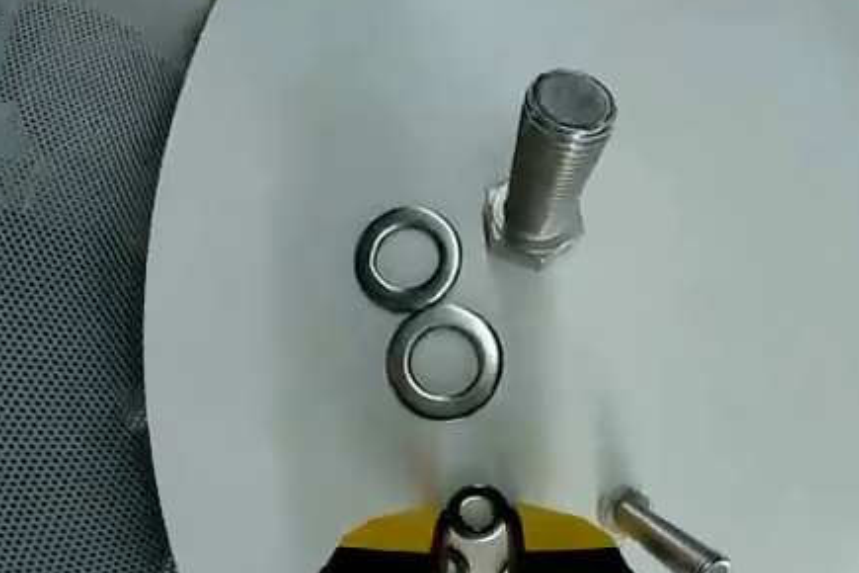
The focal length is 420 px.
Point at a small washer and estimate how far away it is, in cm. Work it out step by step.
Position in the image: (393, 297)
Opposite edges: (354, 258), (461, 258)
Apparent size = 461 − 354 = 107 px
Physical size ≈ 3.6 cm
Depth = focal length × physical size / apparent size = 420 × 3.6 / 107 = 14.1 cm
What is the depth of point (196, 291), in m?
0.138
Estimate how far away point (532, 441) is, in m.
0.127
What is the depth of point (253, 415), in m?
0.130
